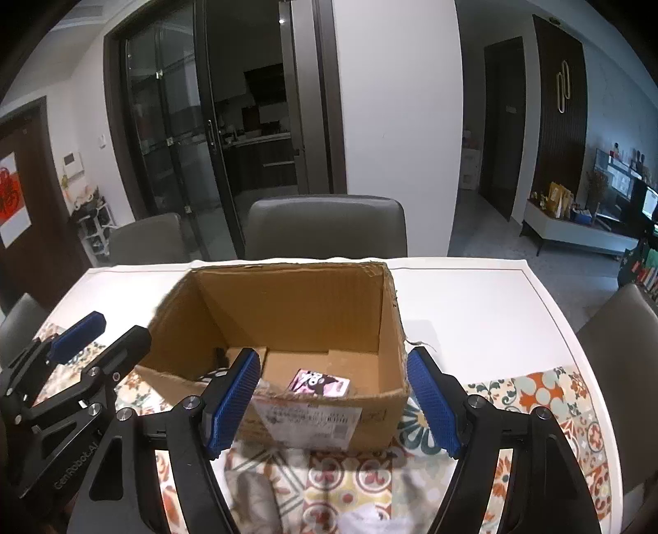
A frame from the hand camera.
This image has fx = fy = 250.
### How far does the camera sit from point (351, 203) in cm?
51.5

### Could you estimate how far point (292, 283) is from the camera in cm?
26.6

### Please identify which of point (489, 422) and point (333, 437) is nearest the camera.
point (489, 422)

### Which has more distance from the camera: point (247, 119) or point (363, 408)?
point (247, 119)

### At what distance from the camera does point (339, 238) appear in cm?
53.4

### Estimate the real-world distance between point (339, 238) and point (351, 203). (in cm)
7.7

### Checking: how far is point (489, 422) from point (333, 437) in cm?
16.2

